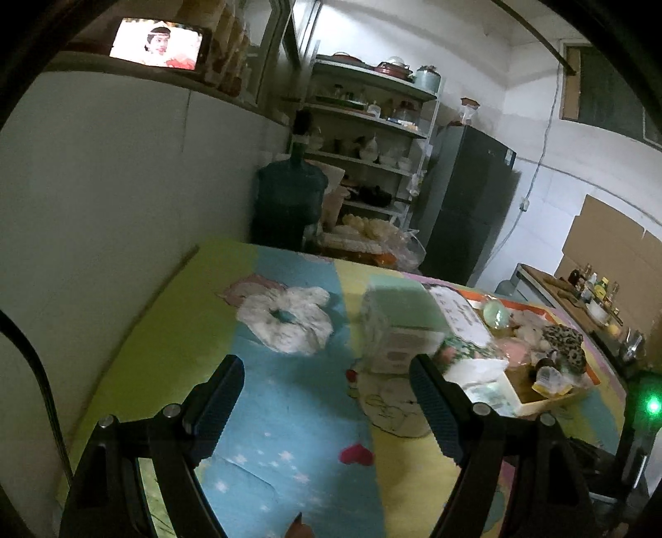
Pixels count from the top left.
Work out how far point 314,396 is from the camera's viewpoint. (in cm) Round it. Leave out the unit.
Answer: 21
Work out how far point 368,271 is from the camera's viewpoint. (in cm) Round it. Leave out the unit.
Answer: 44
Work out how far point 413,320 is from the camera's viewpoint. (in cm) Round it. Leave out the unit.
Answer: 22
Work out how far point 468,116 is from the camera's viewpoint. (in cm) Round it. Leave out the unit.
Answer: 157
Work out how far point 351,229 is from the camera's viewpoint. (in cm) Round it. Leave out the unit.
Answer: 128
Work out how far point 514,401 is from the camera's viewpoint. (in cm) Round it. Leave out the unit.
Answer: 19
